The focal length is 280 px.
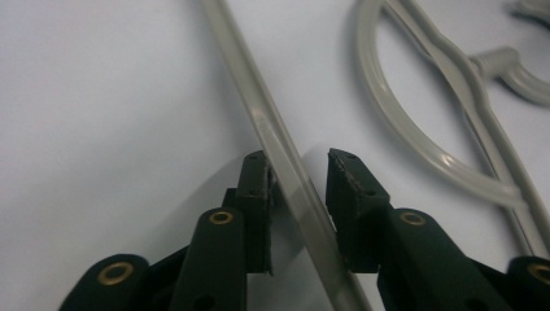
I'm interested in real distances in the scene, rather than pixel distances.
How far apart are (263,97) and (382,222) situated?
5.4cm

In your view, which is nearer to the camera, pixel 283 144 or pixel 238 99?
pixel 283 144

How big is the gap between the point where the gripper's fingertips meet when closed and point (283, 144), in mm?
25

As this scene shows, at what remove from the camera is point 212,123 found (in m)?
0.12

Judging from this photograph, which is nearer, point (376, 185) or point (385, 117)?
point (376, 185)

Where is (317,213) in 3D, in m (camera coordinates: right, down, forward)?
(0.013, 0.018, 0.086)

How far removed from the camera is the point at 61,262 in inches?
3.84

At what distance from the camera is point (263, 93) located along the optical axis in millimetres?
97

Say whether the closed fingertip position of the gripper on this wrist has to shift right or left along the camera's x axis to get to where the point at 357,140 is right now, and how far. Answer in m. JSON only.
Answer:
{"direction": "right", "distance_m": 0.023}

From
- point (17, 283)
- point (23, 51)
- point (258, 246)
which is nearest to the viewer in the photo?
point (258, 246)

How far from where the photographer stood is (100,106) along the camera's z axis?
11.8 centimetres

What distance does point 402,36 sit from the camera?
14.2 centimetres

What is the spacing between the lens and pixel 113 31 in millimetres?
131

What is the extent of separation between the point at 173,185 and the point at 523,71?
167 mm

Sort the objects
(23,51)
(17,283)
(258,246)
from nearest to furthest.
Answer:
(258,246), (17,283), (23,51)

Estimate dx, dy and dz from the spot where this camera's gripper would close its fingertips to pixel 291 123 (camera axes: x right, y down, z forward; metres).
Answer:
(-0.003, -0.020, 0.011)

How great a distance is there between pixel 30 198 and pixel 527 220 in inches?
7.20

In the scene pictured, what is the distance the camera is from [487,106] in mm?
120

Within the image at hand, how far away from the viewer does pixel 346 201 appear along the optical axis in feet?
0.26

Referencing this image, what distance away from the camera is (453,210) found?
0.337ft

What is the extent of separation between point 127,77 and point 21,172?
0.06 m

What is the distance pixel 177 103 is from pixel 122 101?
0.02 m

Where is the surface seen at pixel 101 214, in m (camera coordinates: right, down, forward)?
(-0.064, 0.022, 0.104)

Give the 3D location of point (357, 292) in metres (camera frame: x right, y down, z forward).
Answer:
(0.024, 0.039, 0.080)

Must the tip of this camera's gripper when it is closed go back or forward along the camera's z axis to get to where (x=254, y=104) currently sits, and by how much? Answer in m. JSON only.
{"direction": "back", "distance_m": 0.017}

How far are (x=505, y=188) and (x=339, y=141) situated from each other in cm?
6.3
